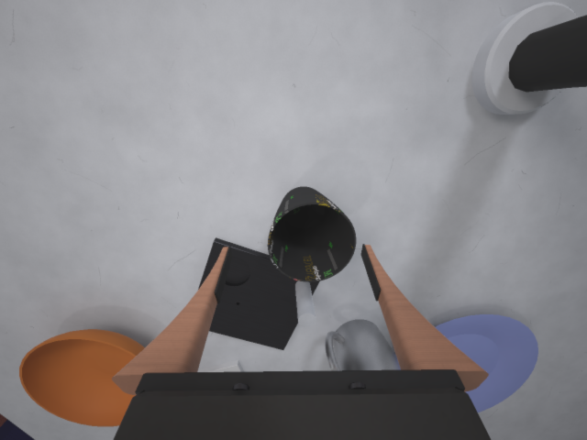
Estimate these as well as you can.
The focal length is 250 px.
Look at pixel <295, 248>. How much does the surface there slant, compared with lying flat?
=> 83°
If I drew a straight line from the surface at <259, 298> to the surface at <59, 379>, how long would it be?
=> 31.3 centimetres
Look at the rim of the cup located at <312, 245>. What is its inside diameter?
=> 7.1 centimetres
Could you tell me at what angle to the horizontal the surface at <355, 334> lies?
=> 83°
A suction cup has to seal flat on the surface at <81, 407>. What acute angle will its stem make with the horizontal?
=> 30°
